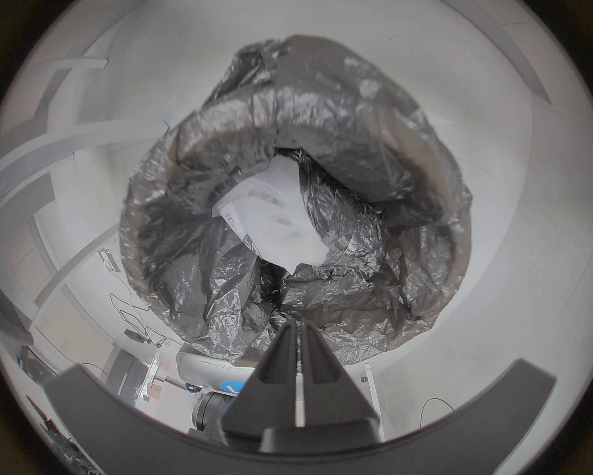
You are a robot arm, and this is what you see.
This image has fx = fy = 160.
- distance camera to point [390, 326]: 5.3 inches.
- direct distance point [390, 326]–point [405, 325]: 0.7 inches.
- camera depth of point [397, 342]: 4.9 inches.
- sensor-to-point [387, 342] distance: 5.2 inches.
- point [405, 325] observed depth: 4.7 inches.
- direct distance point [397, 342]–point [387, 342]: 0.4 inches.
